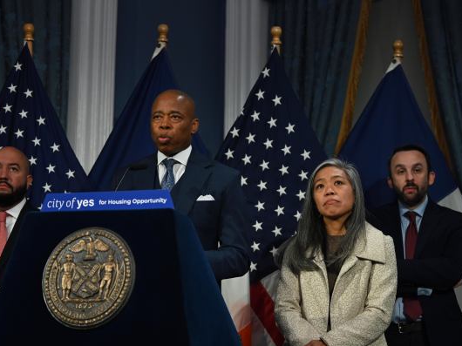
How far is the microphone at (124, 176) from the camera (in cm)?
289.8
